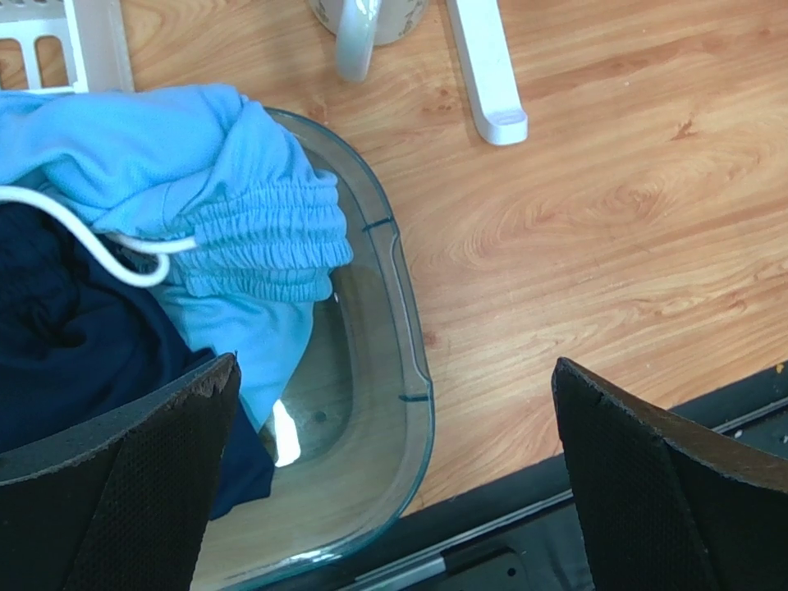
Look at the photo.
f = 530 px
Prompt: How far does the light blue garment at (169, 162) lie from the point of view of this shot?
Response: ~25.5 centimeters

Prompt: How far must I translate sideways so my jaws align with the light blue garment at (169, 162)?
Response: left: 11.0 centimeters

